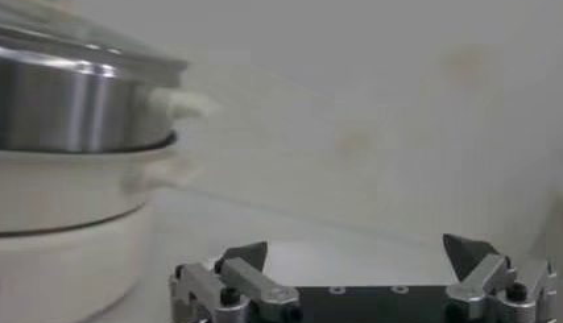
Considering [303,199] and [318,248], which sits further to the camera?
[303,199]

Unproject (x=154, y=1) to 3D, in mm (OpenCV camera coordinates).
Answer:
(-191, -244, 687)

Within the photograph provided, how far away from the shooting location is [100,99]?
31.7 cm

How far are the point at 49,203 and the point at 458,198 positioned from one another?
601 mm

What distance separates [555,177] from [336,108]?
1.289ft

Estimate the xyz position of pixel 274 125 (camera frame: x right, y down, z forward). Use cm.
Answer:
(-0.8, -5.8, 71.1)

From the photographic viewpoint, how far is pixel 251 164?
28.56 inches

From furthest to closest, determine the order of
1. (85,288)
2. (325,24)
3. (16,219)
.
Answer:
1. (325,24)
2. (85,288)
3. (16,219)

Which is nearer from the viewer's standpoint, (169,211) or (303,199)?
(169,211)

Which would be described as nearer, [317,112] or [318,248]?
[318,248]

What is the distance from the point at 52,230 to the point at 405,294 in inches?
10.33

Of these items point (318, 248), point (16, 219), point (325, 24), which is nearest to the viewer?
point (16, 219)

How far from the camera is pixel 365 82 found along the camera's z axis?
2.251ft

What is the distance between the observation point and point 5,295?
0.32 m

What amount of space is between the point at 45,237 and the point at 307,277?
0.922ft

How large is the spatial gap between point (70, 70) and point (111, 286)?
0.18m

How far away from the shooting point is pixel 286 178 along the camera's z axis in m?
0.72

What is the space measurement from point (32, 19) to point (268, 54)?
40.7 cm

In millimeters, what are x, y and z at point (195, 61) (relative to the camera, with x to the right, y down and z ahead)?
(-131, -157, 701)

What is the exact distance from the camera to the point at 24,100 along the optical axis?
28.4cm

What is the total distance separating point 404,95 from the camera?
68.4 cm

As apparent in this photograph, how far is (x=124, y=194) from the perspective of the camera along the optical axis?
361 mm

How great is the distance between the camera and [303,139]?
0.71 m
